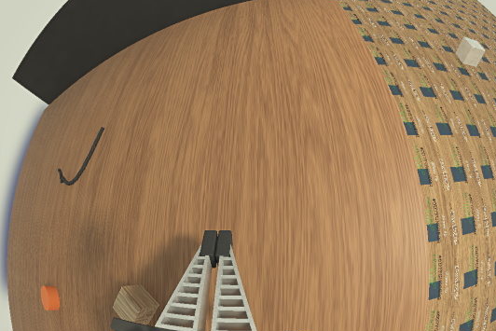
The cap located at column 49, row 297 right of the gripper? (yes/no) No
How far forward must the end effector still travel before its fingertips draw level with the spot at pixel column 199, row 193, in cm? 6 cm
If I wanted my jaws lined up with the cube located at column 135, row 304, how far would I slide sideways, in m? 0.08 m left
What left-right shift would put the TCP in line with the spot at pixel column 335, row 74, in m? 0.11 m right
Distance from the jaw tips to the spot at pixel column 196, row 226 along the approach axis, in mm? 39 mm
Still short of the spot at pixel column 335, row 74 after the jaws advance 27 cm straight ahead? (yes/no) No
